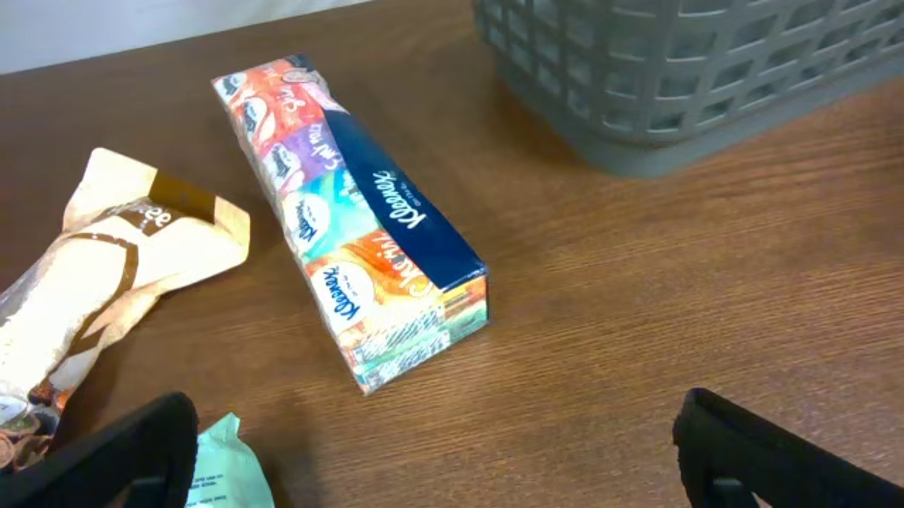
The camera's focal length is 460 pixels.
How far laterally do the gripper fingers have to travel to be aligned with the green packet near (230, 486)? A rough figure will do.
86mm to the left

How far laterally do the gripper fingers have to travel to be aligned with the colourful tissue pack near (390, 265)? A rough figure will do.
28mm to the left

How far laterally do the gripper fingers have to travel to be aligned with the beige snack packet near (151, 237)? A rough figure will do.
178mm to the left

In this picture, how far from the camera is the beige snack packet near (151, 237)? A rough figure will do.
about 270mm

After a 60mm push forward along its pointing axis, is the end effector still shy of the colourful tissue pack near (390, 265)? Yes or no?
yes

How far should I advance the hand so its fingertips are level with the green packet near (230, 486)? A rough figure will do.
about 49mm

